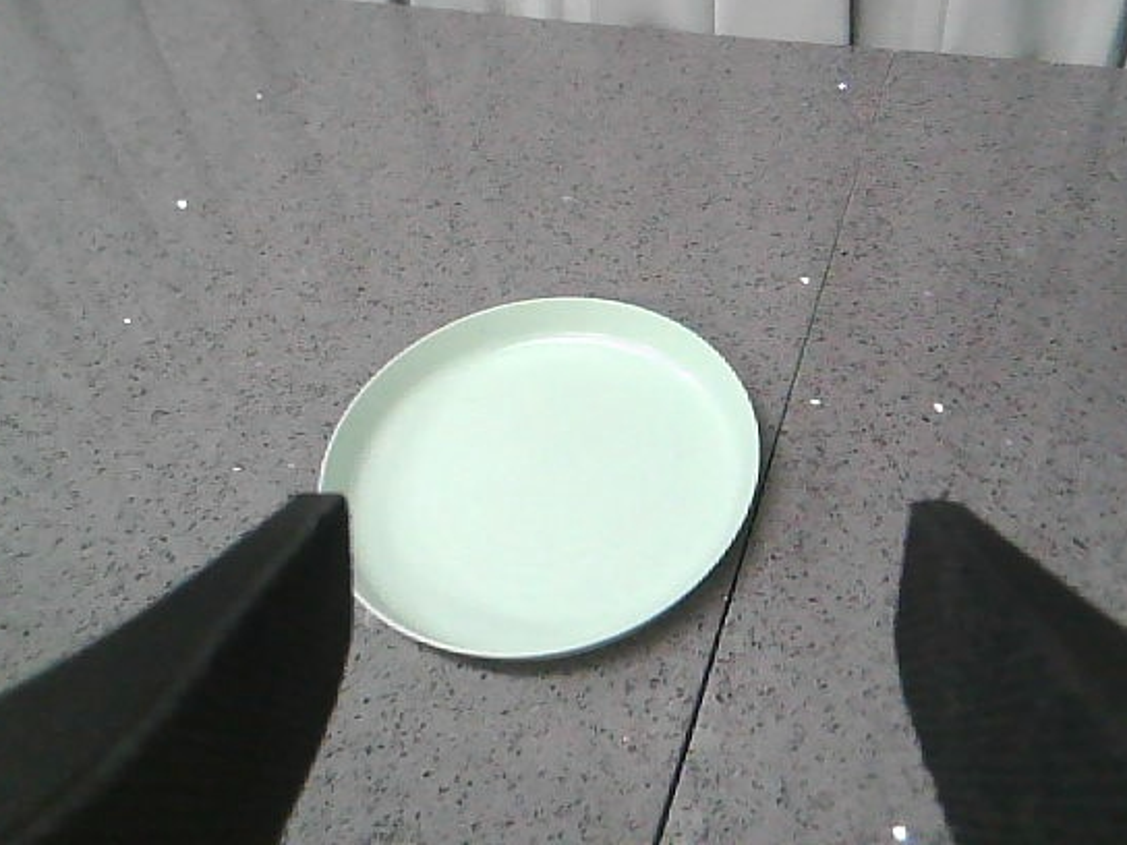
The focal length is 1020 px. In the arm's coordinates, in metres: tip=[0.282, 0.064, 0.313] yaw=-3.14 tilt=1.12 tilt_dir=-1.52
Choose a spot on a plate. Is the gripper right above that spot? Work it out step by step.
Plate: pixel (545, 467)
Going straight down, the gripper lands: below the picture
Offset right in the picture ≈ -0.059 m
Offset up in the picture ≈ 0.200 m
Picture right, in the arm's axes = (cos(yaw), sin(yaw)) = (cos(-3.14), sin(-3.14)) = (-1.000, -0.002)
Picture up, in the arm's axes = (-sin(yaw), cos(yaw)) = (0.002, -1.000)
Move = offset right * picture right + offset up * picture up = -0.059 * (-1.000, -0.002) + 0.200 * (0.002, -1.000) = (0.059, -0.200) m
Goal = tip + move = (0.282, 0.064) + (0.059, -0.200) = (0.341, -0.136) m
Length of the move = sqrt(0.059^2 + (-0.200)^2) = 0.209 m
Lined up (within 0.02 m)? 0.209 >= 0.02, so no
